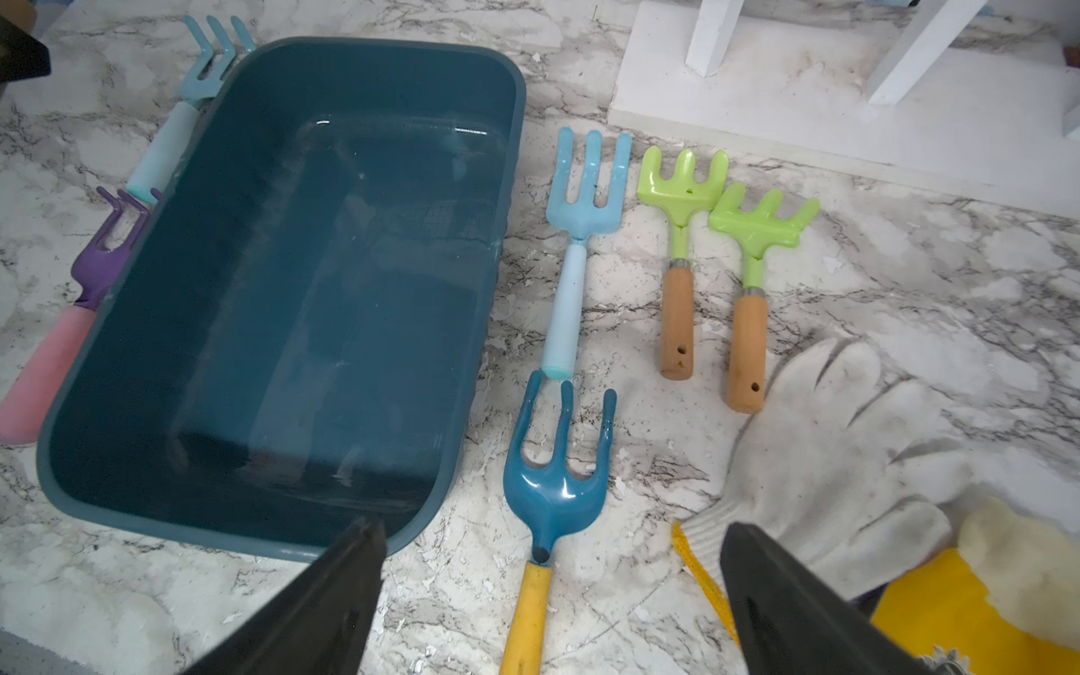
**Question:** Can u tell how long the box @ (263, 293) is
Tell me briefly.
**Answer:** Maybe 352mm.

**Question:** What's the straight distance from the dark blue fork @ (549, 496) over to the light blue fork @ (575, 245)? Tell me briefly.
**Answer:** Somewhere around 176mm.

